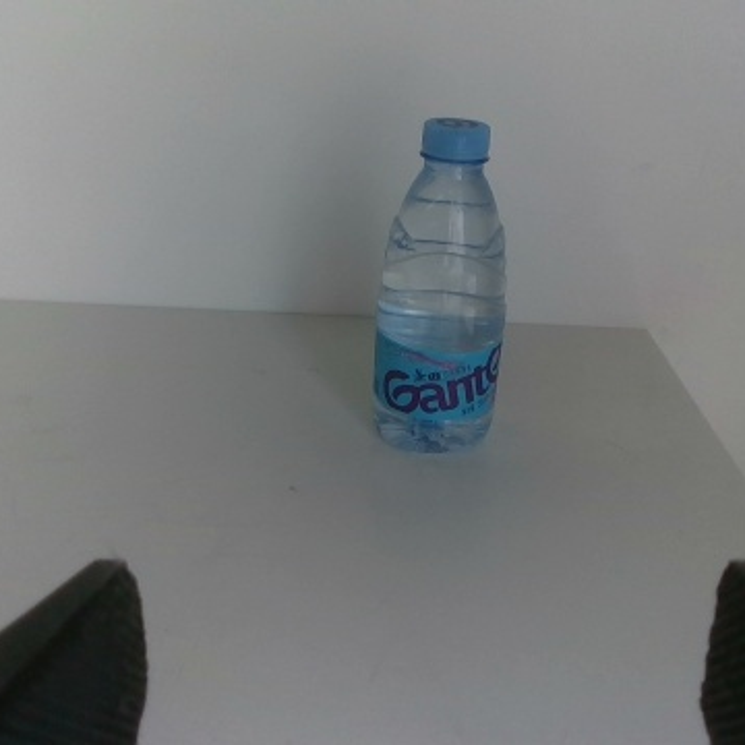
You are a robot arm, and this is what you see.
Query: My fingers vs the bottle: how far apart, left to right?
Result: right 2.4 centimeters
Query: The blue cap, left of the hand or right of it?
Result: right
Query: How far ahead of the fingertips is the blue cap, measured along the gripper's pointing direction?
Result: 36.9 centimeters
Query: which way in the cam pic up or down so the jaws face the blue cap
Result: up
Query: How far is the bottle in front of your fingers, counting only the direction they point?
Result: 35.8 centimeters
